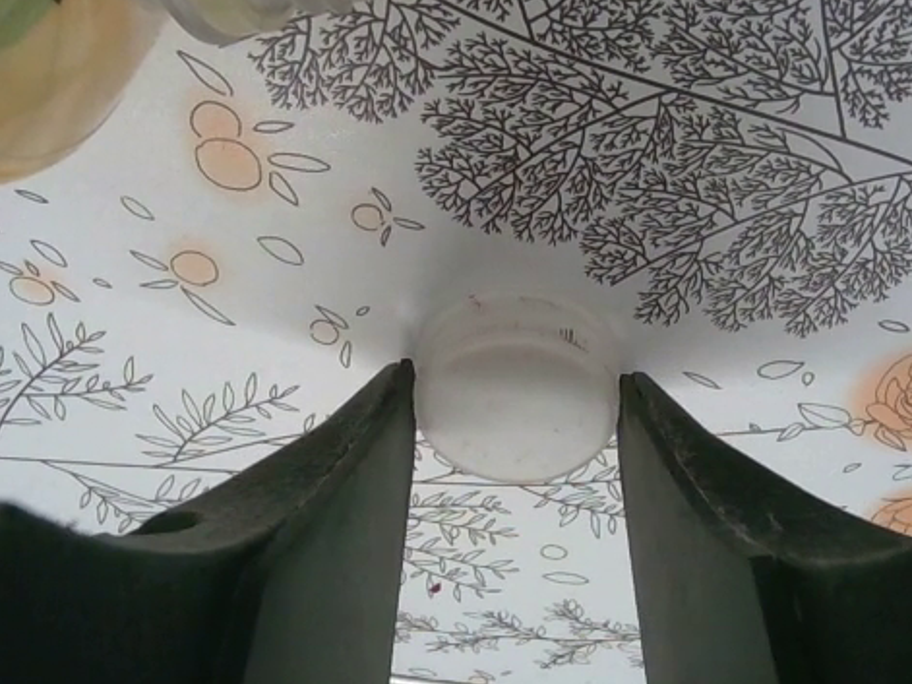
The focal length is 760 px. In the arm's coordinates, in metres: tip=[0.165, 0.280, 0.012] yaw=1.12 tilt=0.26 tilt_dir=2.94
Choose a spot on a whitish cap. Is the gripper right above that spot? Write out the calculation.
Whitish cap: at (519, 386)
Going straight down, the gripper lands at: (517, 383)
Offset right in the image ≈ 0.001 m
Offset up in the image ≈ 0.008 m
Image right, in the arm's axes = (cos(yaw), sin(yaw)) = (cos(1.12), sin(1.12)) = (0.436, 0.900)
Image up, in the arm's axes = (-sin(yaw), cos(yaw)) = (-0.900, 0.436)
Move = offset right * image right + offset up * image up = 0.001 * (0.436, 0.900) + 0.008 * (-0.900, 0.436) = (-0.007, 0.004) m
New position = tip + move = (0.165, 0.280) + (-0.007, 0.004) = (0.158, 0.284) m
Length of the move = sqrt((-0.007)^2 + 0.004^2) = 0.008 m
Lined up (within 0.02 m)? 0.008 < 0.02, so yes
